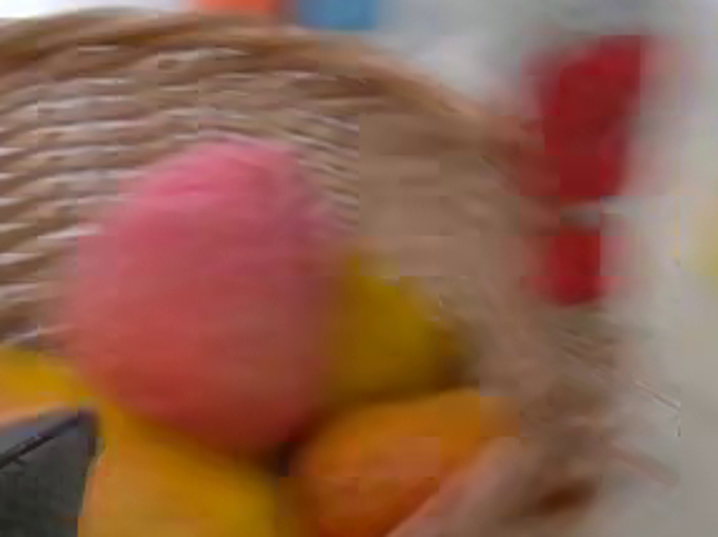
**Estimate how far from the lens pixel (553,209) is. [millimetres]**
121 millimetres

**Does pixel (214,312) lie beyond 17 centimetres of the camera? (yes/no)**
Yes

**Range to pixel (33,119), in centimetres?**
26.0 centimetres

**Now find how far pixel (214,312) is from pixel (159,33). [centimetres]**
7.9 centimetres

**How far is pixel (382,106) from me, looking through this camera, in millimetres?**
244 millimetres

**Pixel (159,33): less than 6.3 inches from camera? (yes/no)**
No

